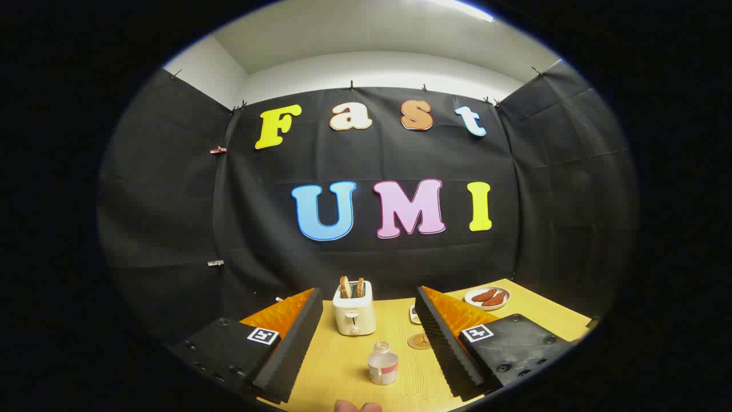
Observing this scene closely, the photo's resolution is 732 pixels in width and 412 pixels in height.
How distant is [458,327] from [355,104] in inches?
45.56

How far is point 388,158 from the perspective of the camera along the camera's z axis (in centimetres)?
89.2

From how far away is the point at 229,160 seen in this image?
798 mm

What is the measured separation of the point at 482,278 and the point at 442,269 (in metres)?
0.311

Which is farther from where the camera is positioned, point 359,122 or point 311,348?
point 359,122

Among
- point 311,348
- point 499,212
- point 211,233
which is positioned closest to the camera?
point 311,348

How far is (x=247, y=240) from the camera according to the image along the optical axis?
777 mm

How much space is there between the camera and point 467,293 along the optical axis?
678 millimetres

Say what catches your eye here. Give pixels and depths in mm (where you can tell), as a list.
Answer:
- small clear bottle (382, 363)
- round brown coaster (420, 341): 404 mm
- cream toaster (354, 315): 465 mm

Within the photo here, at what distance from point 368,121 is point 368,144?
172 millimetres

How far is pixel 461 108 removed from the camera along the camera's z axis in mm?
994

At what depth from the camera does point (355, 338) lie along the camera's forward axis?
0.440 metres

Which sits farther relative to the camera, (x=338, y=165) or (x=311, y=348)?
(x=338, y=165)

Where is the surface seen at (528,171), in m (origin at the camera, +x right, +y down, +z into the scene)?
(1.042, -0.320, 0.890)

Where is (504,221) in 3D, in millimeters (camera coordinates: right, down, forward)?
(810, 59, 943)

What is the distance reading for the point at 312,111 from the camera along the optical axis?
87.8cm

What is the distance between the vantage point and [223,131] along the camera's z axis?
787 millimetres

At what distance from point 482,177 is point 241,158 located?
4.530ft
